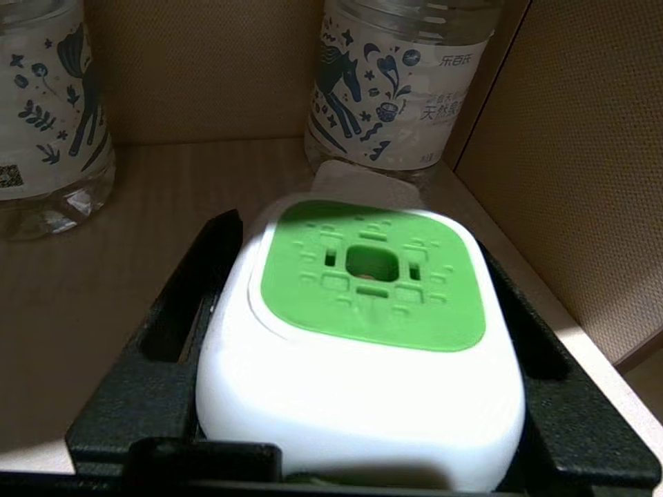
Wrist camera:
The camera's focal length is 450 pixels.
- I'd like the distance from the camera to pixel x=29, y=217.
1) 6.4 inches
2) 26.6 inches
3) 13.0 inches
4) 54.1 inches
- 1
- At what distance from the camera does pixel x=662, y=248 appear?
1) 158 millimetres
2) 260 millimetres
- 1
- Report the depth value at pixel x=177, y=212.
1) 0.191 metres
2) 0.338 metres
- 1
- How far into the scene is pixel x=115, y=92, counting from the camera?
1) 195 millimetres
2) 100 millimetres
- 1
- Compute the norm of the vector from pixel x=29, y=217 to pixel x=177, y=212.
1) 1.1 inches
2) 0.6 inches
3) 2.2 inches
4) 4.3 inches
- 3
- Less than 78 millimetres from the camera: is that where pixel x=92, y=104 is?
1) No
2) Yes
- 1
